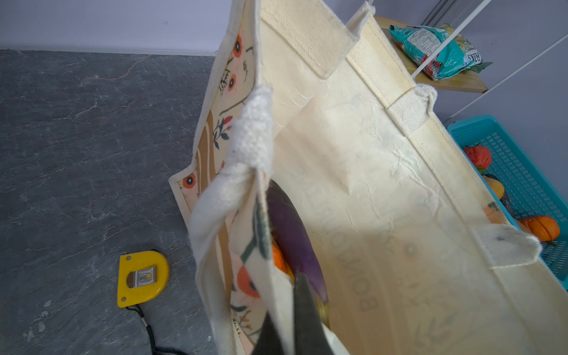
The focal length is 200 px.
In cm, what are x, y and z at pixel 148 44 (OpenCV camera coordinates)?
(-30.0, -26.4, 43.0)

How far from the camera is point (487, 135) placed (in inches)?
22.72

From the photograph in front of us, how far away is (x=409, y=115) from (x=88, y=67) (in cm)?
54.1

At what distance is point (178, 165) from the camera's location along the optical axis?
0.349 meters

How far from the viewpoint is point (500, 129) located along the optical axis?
556 mm

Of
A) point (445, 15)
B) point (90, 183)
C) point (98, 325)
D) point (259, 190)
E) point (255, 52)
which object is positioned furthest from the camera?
point (445, 15)

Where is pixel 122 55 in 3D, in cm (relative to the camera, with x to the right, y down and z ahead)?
(-33.6, -22.7, 40.5)

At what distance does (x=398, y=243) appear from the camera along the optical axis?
0.245 metres

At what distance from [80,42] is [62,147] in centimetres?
22.1

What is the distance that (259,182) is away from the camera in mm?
66

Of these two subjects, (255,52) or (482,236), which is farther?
(482,236)

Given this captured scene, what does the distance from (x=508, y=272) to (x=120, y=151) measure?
510 mm

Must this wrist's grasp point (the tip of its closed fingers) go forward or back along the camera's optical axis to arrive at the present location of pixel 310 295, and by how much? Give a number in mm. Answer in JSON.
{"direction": "back", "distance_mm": 17}

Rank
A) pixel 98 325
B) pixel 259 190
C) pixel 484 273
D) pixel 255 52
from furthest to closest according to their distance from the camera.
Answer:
pixel 98 325 → pixel 484 273 → pixel 255 52 → pixel 259 190

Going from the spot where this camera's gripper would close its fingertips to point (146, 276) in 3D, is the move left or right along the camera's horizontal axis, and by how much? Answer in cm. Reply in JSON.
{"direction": "left", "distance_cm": 17.9}

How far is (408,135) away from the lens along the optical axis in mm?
206

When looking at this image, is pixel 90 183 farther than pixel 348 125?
Yes

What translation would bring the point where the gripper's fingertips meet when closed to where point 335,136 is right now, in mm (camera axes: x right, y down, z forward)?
(56, -91, 132)

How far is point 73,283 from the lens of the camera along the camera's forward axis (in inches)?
9.84

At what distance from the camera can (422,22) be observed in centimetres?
68.3

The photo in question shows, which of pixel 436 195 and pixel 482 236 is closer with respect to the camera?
pixel 482 236

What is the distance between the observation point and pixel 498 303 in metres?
0.179

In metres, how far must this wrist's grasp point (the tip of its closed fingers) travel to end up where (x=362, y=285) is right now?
0.215

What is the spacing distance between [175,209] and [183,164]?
0.077 meters

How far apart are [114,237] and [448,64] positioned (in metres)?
0.655

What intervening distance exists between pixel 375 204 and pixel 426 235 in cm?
6.1

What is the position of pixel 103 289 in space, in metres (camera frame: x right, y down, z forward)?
(-0.237, 0.137, 0.256)
